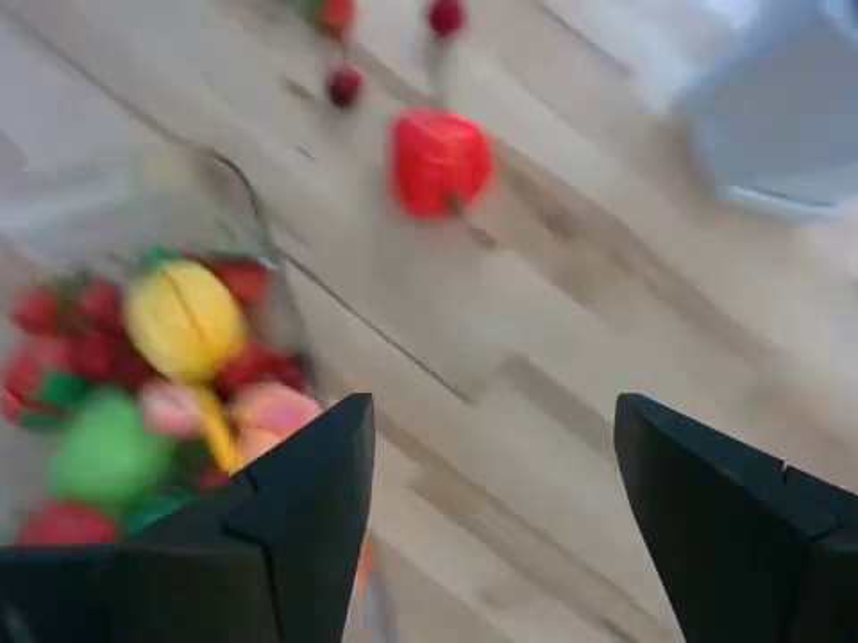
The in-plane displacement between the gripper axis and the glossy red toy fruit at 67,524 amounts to 7.3 inches to the left and 4.9 inches down.
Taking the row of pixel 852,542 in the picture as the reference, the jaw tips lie above it.
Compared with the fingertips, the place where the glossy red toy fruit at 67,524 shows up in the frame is lower.
